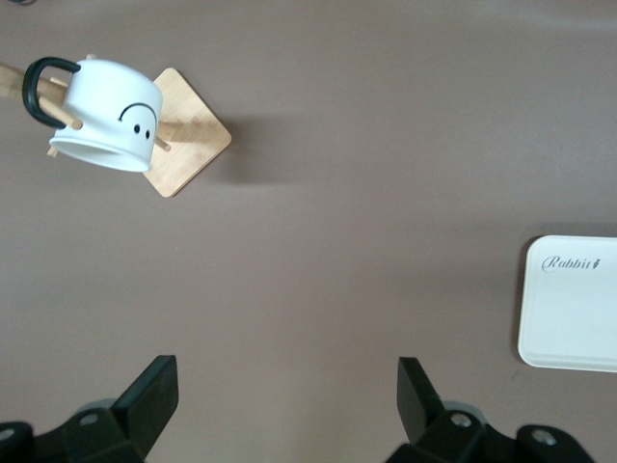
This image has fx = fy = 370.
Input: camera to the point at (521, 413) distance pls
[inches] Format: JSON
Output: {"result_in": 25.0}
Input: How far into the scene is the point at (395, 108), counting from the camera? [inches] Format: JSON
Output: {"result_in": 23.7}
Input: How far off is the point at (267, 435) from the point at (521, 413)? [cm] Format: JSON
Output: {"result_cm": 44.9}
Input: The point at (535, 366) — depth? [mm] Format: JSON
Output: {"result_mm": 616}
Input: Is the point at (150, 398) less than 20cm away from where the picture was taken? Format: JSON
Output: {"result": true}
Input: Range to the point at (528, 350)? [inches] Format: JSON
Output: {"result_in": 24.2}
